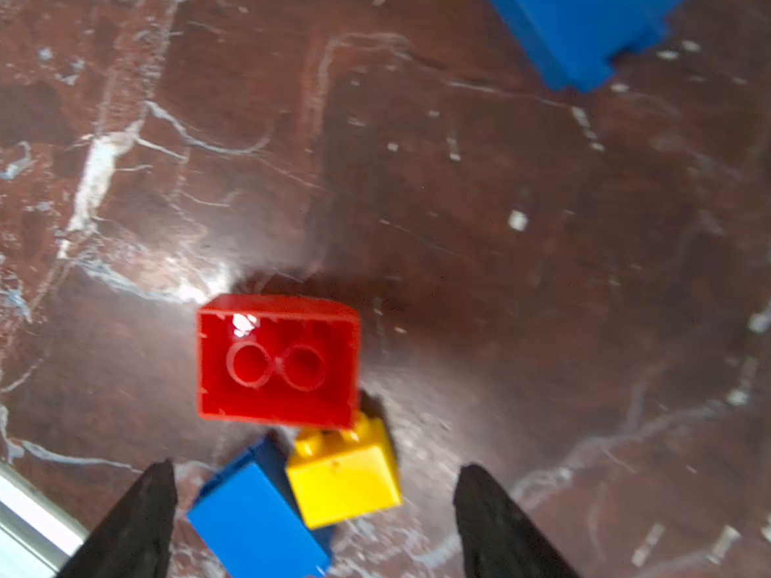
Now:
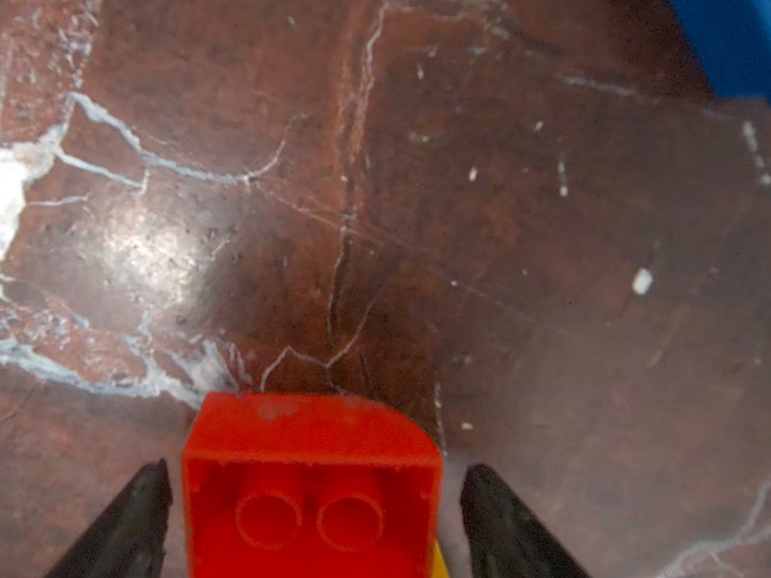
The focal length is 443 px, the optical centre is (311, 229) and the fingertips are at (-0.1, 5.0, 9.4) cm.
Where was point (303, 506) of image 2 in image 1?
[272, 354]
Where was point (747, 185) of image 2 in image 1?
[584, 151]
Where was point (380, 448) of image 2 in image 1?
[318, 311]
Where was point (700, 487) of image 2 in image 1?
[584, 388]
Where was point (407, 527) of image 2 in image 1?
[338, 370]
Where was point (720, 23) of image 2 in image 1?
[532, 42]
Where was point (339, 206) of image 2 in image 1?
[306, 169]
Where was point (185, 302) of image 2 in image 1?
[208, 234]
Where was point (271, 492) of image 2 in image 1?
[251, 342]
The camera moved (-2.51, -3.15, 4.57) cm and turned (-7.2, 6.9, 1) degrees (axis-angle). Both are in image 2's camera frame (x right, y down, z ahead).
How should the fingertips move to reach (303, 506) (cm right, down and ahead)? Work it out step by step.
In image 1: (272, 354)
Lens distortion: small
With the camera's turn undone = (272, 354) rotated by (7.2, -6.9, -1) degrees = (221, 298)
Shift in y = 298 − 506 = -208 px
Pixels from centre = 298 − 229 = 69 px
Depth = (focal length × move down − pixels from centre × move ahead) / shift = (443 × (-3.15) − 69 × 4.57) / (-208) = (-1395.45 − 315.33) / (-208) = -1710.78 / (-208) = 8.2 cm
Right of the camera ≈ -0.1 cm
Down from the camera ≈ 4.8 cm
From the fingertips = (right, down, depth) − fingertips = (-0.1, 4.8, 8.2) − (-0.1, 5.0, 9.4) = (0.0, -0.2, -1.2) cm
Between the fingers? yes
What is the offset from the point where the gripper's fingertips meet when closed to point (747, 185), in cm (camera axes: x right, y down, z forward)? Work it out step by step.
In image 1: (584, 151)
Lens distortion: small
With the camera's turn undone = (584, 151) rotated by (7.2, -6.9, -1) degrees = (520, 95)
Shift in x = 520 − 747 = -227 px
Pixels from centre = 520 − 311 = 209 px
Depth = (focal length × move right − pixels from centre × move ahead) / shift = (443 × (-2.51) − 209 × 4.57) / (-227) = (-1111.93 − 955.13) / (-227) = -2067.06 / (-227) = 9.1 cm
Right of the camera = (x − centre x) × depth / focal length = (747 − 311) × 9.1 / 443 = 9.0 cm
Down from the camera = (y − centre y) × depth / focal length = (185 − 229) × 9.1 / 443 = -0.9 cm
From the fingertips = (right, down, depth) − fingertips = (9.0, -0.9, 9.1) − (-0.1, 5.0, 9.4) = (9.1, -5.9, -0.3) cm
Between the fingers? no
